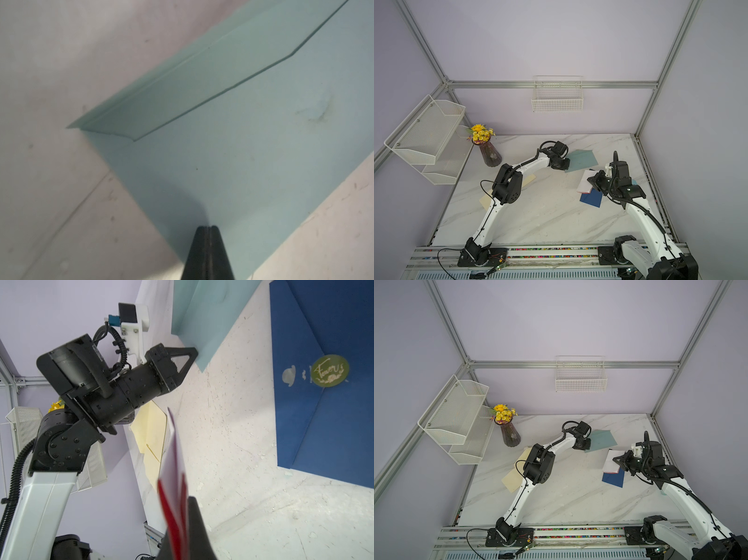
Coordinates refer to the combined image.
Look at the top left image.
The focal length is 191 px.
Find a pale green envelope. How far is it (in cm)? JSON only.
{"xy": [266, 138], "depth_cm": 10.7}
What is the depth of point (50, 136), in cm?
8.1
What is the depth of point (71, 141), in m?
0.083
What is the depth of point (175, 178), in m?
0.095
